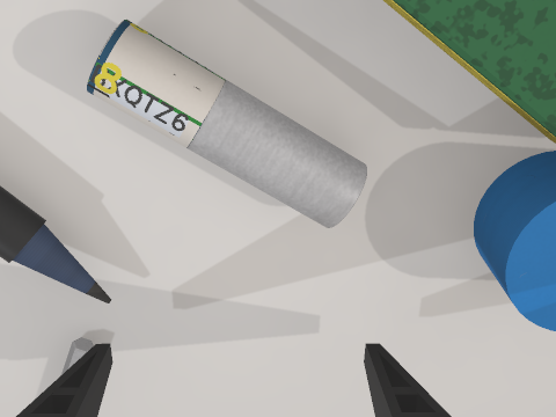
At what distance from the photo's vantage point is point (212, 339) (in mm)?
169

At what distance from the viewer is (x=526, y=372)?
0.174m

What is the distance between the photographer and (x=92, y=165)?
145mm

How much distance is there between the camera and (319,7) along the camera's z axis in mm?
130

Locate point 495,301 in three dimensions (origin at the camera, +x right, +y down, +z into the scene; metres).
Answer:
(0.062, 0.027, 0.164)

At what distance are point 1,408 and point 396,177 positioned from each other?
144mm

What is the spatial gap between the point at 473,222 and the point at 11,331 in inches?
5.41

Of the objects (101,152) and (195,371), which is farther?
(195,371)

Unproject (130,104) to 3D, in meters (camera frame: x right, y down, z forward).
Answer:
(-0.032, -0.022, 0.122)

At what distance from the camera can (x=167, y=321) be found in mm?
166

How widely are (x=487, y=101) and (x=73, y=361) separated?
5.31 inches

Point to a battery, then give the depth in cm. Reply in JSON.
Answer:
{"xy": [225, 125], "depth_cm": 12.3}

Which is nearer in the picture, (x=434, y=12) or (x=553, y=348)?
(x=434, y=12)

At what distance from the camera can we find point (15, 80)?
136 mm

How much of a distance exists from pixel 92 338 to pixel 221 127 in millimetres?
85

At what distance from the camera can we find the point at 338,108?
14.0 cm

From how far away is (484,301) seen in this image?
0.536 ft

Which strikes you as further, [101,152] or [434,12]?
[101,152]
